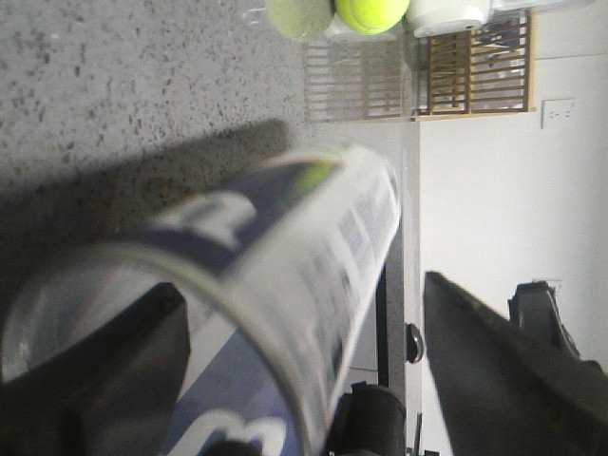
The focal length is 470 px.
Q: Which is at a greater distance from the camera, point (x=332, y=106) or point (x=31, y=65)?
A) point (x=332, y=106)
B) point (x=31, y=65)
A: A
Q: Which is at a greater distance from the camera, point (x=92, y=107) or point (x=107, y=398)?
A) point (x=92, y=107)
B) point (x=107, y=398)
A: A
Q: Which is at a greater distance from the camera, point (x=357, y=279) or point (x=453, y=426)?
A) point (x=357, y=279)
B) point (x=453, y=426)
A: A
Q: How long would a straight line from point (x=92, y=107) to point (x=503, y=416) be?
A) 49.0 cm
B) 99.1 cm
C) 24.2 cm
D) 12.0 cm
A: D
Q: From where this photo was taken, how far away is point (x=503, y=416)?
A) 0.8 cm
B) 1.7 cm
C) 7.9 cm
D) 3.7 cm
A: C
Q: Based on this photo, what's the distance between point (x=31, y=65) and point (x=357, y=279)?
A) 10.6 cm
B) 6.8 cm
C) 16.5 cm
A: A
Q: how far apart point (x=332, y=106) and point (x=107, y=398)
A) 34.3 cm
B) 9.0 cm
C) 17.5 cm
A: A
